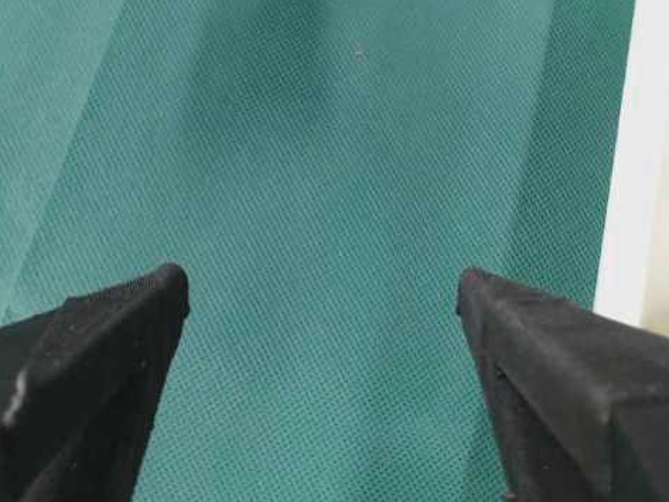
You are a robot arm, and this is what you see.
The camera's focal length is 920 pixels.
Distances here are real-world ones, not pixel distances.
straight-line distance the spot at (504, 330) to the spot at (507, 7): 0.166 metres.
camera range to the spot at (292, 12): 0.262 metres.
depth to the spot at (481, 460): 0.229 metres.
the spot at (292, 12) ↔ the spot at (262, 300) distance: 0.085 metres.
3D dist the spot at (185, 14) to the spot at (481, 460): 0.145 metres.
